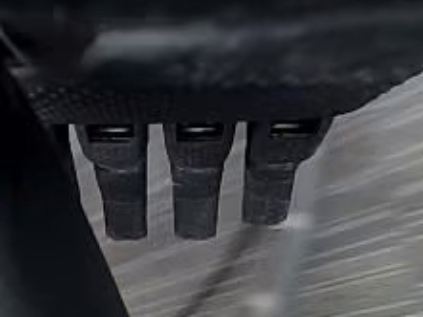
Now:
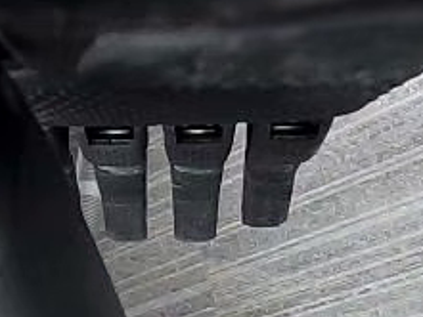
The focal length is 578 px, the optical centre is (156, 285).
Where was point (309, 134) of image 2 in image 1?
on the gripper
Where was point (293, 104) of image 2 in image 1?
on the gripper
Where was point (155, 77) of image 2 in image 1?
on the gripper
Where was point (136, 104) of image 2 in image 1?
on the gripper
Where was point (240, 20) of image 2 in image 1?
on the gripper
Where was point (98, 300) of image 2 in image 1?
on the gripper
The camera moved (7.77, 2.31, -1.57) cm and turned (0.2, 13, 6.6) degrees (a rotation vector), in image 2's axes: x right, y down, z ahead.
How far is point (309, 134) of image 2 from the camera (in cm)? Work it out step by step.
In image 1: it moves with the camera, so can't triangulate
Depth by eye ≈ 12.0 cm
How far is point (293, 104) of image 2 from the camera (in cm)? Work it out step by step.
In image 1: it moves with the camera, so can't triangulate
Depth by eye ≈ 9.0 cm
